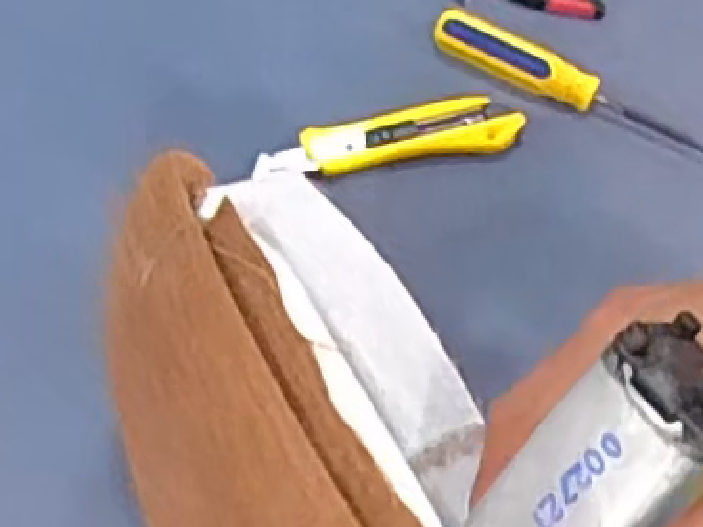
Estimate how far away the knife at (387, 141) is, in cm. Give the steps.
Edge pixels: (260, 156), (526, 118)
Real size parallel to the image plane: about 16.8 cm
Size in pixels = sqrt((526 - 260)^2 + (156 - 118)^2) = 269 px
Focal length: about 1140 px
Depth = focal length * real size / size in pixels = 1140 * 16.8 / 269 = 71.2 cm
